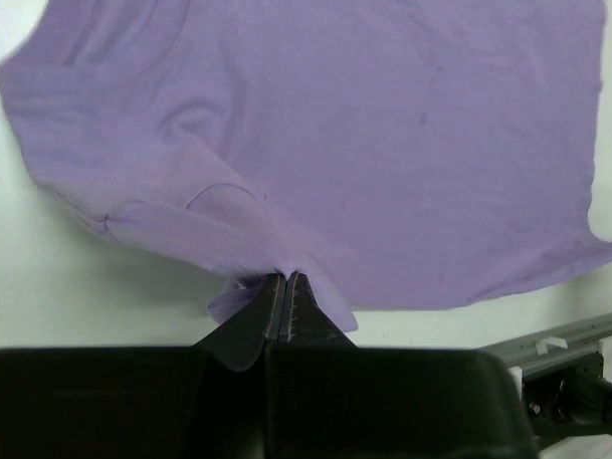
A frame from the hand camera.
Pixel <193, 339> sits 28.9 centimeters from the camera.
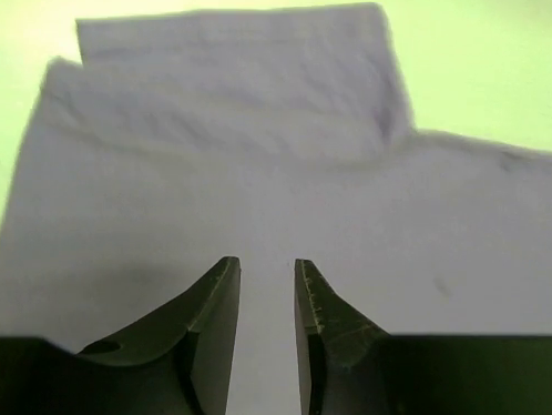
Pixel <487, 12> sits 33.1 centimeters from the camera.
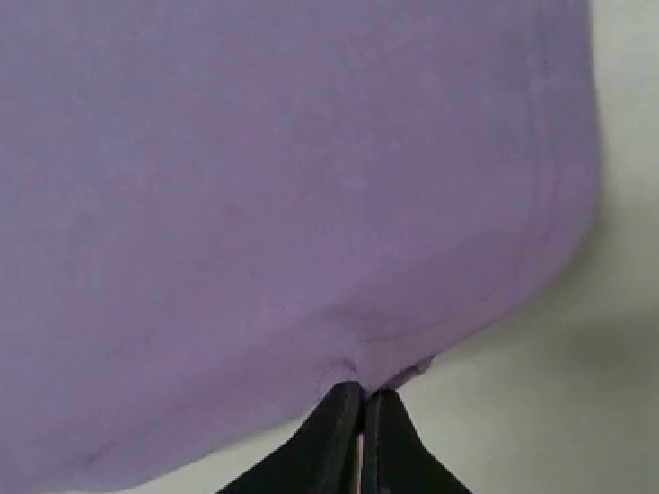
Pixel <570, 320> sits 22.9 centimeters from the camera.
